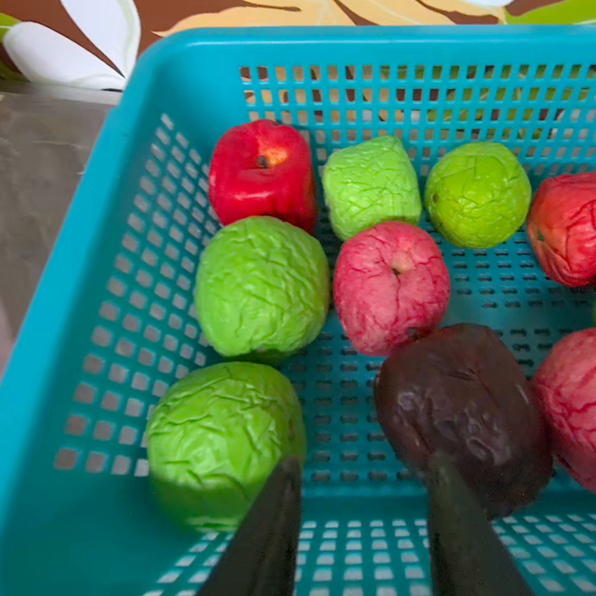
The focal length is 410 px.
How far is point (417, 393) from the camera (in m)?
0.181
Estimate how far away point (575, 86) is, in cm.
25.7
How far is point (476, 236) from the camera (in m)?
0.250
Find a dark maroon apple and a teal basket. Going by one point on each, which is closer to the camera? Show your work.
Dark maroon apple: at (464, 417), depth ~ 17.3 cm
Teal basket: at (411, 47), depth ~ 23.9 cm
Comparison: 17.3 < 23.9
Closer to the camera: dark maroon apple
